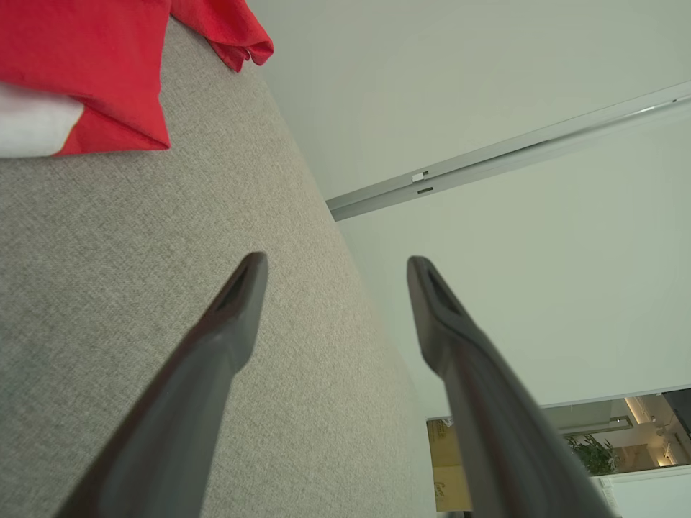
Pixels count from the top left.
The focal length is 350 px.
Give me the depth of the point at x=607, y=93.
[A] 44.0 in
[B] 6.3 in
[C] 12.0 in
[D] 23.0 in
D

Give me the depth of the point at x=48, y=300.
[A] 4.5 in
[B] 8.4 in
A

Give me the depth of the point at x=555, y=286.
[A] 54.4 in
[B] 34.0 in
B

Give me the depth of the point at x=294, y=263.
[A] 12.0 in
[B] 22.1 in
A

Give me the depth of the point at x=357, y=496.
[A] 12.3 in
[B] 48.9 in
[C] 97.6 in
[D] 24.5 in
A

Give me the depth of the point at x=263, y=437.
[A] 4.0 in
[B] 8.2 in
B

